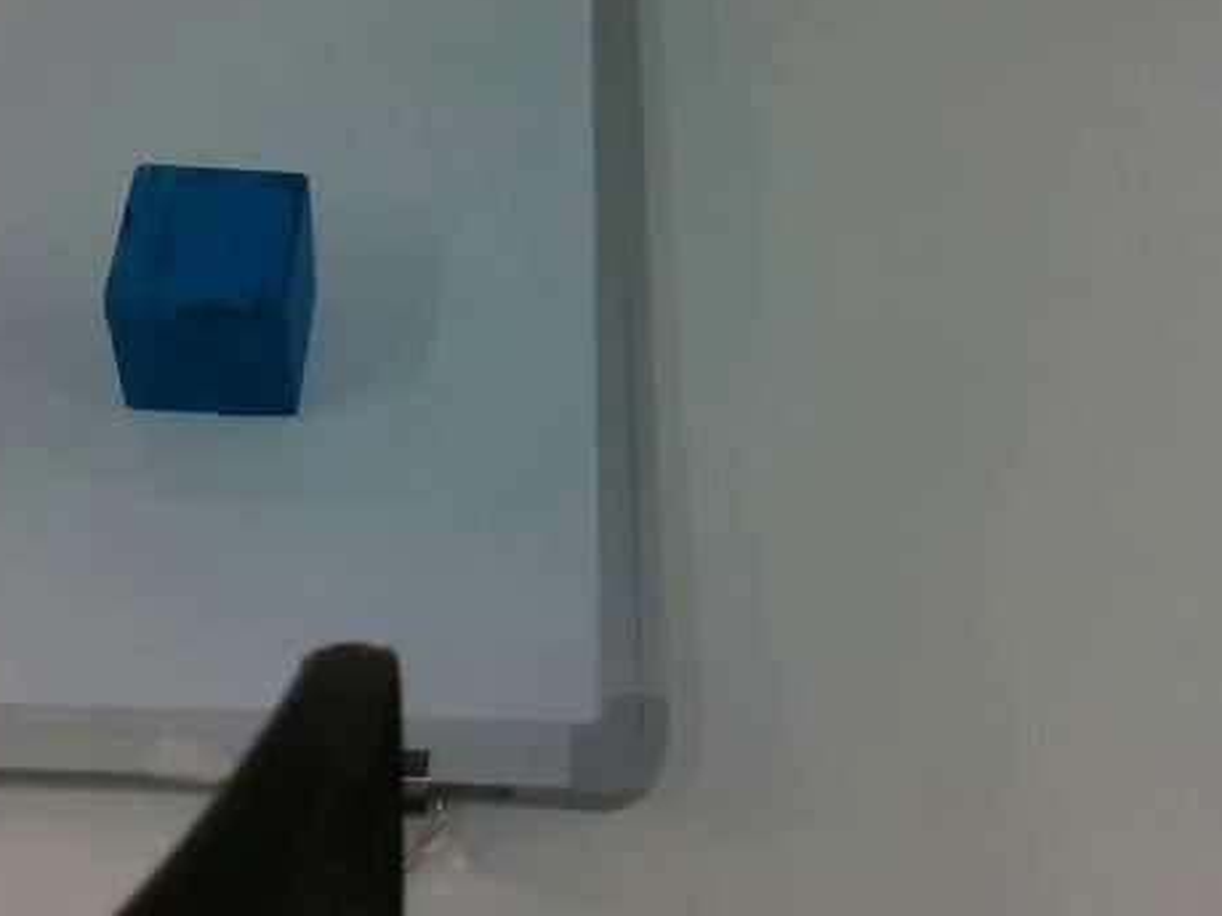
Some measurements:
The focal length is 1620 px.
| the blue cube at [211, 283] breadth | 2.3 inches |
